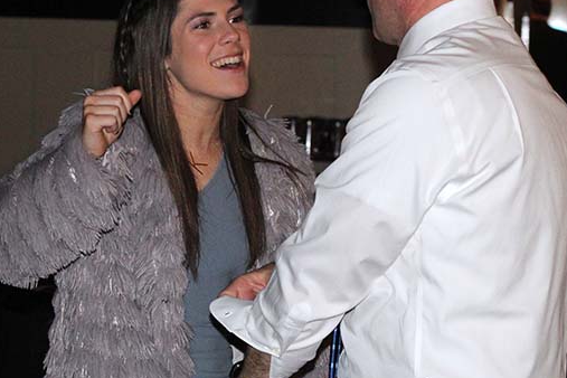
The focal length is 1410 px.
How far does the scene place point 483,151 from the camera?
194 centimetres

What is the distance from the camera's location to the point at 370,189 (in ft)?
6.29

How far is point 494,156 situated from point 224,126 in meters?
0.80

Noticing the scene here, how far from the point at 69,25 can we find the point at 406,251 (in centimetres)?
786

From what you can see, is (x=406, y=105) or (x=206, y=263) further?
(x=206, y=263)

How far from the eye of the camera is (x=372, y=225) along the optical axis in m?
1.92

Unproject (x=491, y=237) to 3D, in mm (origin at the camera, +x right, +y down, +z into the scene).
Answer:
(290, 68, 1953)

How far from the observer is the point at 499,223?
6.42 ft

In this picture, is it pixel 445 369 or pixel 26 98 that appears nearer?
pixel 445 369

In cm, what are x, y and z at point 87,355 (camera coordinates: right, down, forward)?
(-33, 28, 238)

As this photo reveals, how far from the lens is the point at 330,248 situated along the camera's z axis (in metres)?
1.94

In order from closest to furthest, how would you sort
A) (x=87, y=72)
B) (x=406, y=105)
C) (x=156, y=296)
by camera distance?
(x=406, y=105)
(x=156, y=296)
(x=87, y=72)

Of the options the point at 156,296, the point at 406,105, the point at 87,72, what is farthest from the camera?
the point at 87,72

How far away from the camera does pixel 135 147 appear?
8.14ft

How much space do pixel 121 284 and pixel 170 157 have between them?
0.26m

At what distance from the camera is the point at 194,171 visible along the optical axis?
2.55 m

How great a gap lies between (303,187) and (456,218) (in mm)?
735

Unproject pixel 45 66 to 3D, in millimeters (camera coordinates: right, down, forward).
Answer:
(-1616, -832, 9604)

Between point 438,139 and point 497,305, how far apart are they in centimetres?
25

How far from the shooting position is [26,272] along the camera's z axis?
2414 millimetres

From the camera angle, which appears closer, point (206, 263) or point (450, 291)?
point (450, 291)

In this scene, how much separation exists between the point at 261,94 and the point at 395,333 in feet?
24.7

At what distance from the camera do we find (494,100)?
1958 mm
